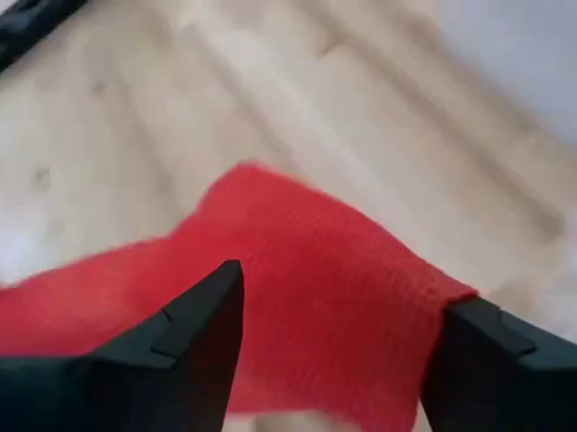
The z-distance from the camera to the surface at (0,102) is 0.502m.
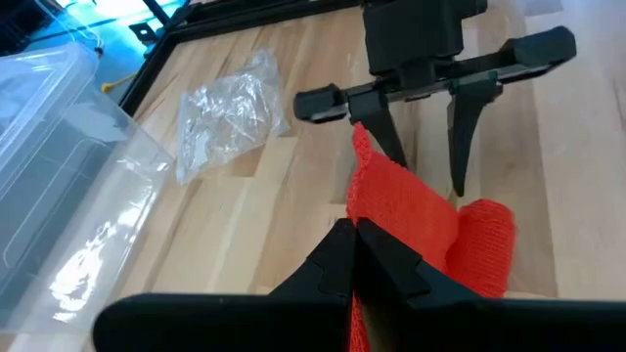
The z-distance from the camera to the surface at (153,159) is 0.400m.
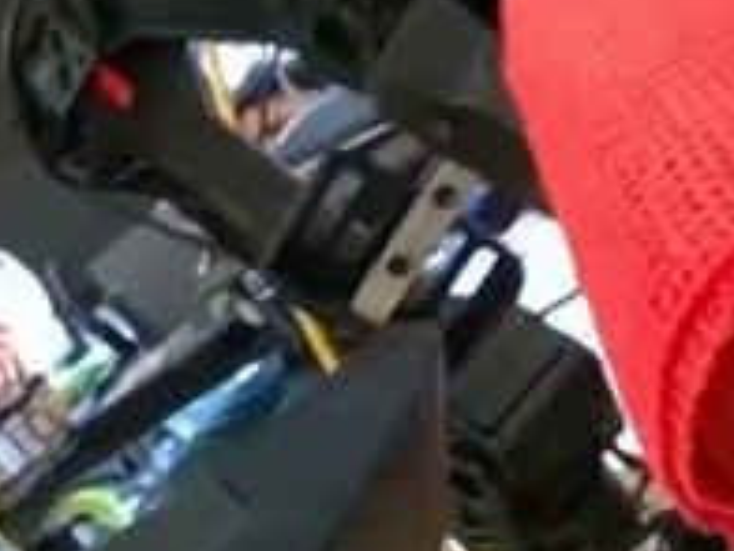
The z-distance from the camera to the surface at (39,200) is 3.546m.
